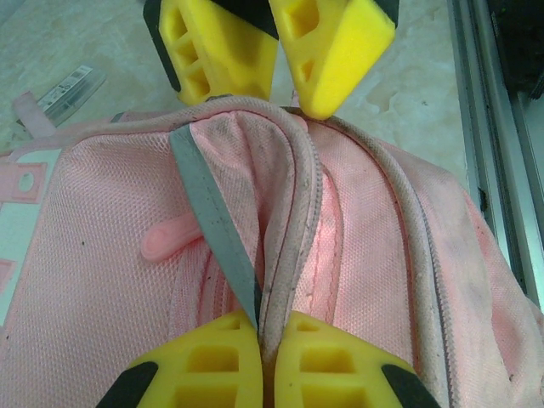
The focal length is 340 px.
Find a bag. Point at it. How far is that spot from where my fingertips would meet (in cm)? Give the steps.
Where the fingertips would meet: pixel (269, 328), depth ~ 9.4 cm
Bag: pixel (363, 237), depth ~ 10.8 cm
Forward = object depth - fingertip depth = 10.8 - 9.4 = 1.4 cm
Right of the fingertips ~ 3.1 cm
Down from the fingertips ~ -2.4 cm
Total distance = sqrt(forward**2 + right**2 + down**2) = sqrt(1.4**2 + 3.1**2 + (-2.4)**2) = 4.2 cm
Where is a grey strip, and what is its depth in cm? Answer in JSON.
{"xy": [208, 206], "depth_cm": 10.1}
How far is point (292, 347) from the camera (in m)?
0.07
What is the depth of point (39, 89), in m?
0.46
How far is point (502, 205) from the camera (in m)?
0.27
